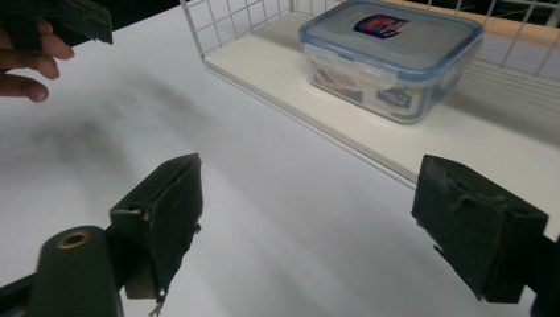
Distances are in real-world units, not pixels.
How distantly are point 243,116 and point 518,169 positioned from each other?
0.216m

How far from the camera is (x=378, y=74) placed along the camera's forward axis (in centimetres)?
19.8

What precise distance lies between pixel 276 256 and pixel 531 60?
0.942 feet

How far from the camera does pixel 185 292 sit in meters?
0.170

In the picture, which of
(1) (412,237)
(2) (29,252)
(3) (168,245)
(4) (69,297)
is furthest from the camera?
(2) (29,252)

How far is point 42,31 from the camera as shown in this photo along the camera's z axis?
0.208 meters

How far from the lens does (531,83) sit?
23.5 centimetres

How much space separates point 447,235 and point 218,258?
0.140m

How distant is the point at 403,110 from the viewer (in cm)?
21.1

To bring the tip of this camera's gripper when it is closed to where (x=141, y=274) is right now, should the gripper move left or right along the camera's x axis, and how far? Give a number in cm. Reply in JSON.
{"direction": "left", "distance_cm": 4.0}

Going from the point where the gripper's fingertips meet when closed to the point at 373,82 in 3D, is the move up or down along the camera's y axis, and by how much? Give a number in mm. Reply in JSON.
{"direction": "up", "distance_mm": 61}

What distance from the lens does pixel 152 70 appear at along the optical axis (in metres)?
0.365

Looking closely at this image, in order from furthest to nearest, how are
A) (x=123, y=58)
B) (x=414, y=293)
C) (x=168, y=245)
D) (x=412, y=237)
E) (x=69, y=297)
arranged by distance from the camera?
(x=123, y=58) → (x=412, y=237) → (x=414, y=293) → (x=168, y=245) → (x=69, y=297)

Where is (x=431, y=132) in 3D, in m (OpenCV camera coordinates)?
(0.113, -0.019, 0.213)

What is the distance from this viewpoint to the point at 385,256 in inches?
6.69

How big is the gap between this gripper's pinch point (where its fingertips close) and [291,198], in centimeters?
9.7

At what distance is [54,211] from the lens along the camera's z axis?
22.5 centimetres

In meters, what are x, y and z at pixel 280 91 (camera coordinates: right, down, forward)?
(0.001, -0.063, 0.274)

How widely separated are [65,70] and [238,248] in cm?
38.9

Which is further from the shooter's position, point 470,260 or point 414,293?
point 414,293

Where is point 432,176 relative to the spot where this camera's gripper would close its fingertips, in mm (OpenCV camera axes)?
(37, -1, -27)

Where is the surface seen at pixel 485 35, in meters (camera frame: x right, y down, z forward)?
(0.224, -0.134, 0.310)

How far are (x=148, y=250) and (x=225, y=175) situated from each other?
6.58 inches

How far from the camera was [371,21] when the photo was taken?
236mm

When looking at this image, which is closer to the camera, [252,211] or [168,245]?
[168,245]

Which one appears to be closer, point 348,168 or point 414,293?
point 414,293

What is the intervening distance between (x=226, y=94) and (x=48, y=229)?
0.634 ft
